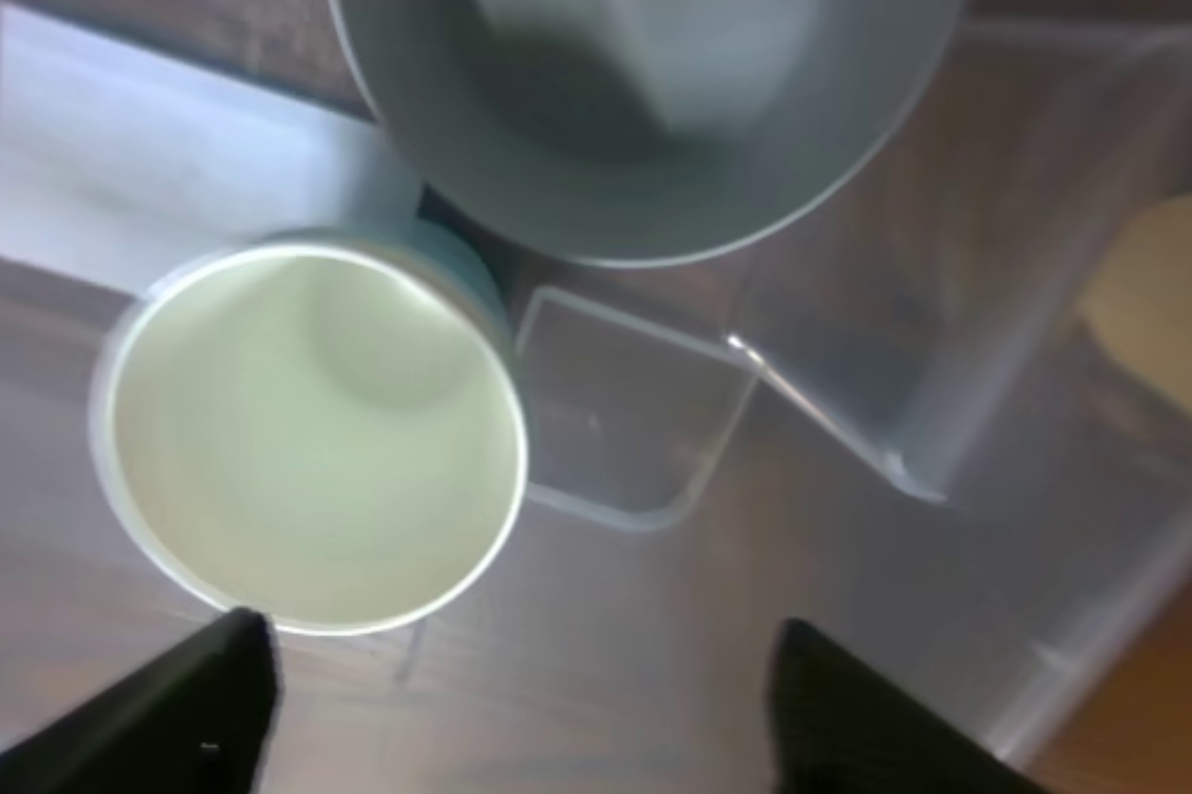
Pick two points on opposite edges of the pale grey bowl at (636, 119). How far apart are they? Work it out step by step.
True size ≈ 10.2 cm
Edge pixels: (385, 125), (897, 125)
Apparent size = 897 − 385 = 512 px
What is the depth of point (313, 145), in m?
0.216
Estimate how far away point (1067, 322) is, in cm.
23.8
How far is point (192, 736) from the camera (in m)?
0.085
